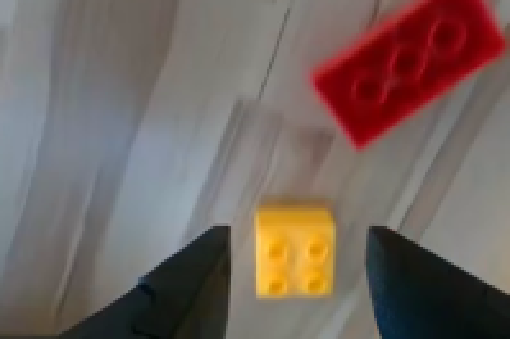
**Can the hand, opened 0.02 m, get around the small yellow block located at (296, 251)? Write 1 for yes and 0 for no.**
0

